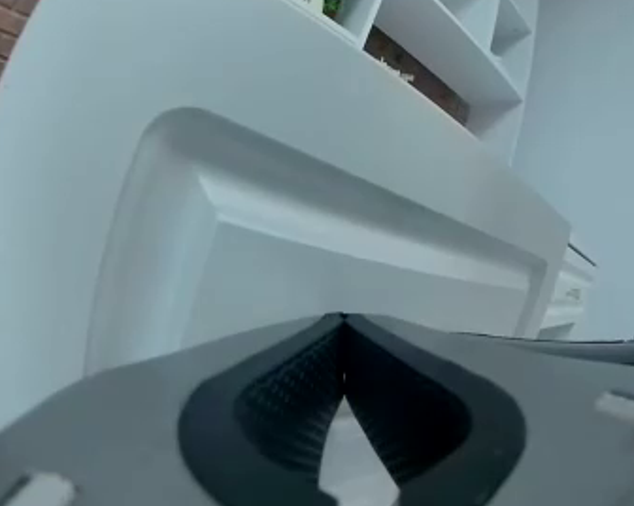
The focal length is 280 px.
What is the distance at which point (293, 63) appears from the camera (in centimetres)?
8.8

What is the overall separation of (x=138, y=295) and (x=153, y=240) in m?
0.02

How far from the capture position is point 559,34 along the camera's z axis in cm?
89.1

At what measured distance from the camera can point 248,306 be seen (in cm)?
11.1

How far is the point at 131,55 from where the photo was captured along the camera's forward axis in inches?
2.70

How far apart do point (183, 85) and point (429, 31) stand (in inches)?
34.99

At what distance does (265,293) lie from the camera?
4.44 inches

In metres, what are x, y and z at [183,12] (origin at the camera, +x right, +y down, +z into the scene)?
(-0.047, -0.076, 0.069)

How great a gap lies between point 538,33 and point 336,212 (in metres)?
1.87

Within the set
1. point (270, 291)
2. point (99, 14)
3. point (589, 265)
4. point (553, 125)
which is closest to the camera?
point (99, 14)

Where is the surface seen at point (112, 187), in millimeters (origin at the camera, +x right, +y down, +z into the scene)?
(-66, -18, 81)

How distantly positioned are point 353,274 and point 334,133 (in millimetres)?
60

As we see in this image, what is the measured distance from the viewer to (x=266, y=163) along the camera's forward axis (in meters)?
0.10

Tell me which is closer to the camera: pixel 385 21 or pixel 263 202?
pixel 263 202

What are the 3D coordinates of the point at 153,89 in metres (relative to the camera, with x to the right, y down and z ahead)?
(-0.054, -0.049, 0.076)

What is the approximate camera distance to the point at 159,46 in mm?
71

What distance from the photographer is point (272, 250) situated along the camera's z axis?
0.11 m

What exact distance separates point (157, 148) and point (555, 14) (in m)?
1.98

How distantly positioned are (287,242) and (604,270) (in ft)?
4.32

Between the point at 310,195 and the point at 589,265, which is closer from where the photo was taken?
the point at 310,195

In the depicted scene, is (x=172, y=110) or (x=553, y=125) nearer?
(x=172, y=110)

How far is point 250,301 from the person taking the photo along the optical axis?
0.366ft

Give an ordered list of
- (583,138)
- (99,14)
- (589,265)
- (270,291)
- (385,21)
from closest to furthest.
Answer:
(99,14)
(270,291)
(589,265)
(385,21)
(583,138)
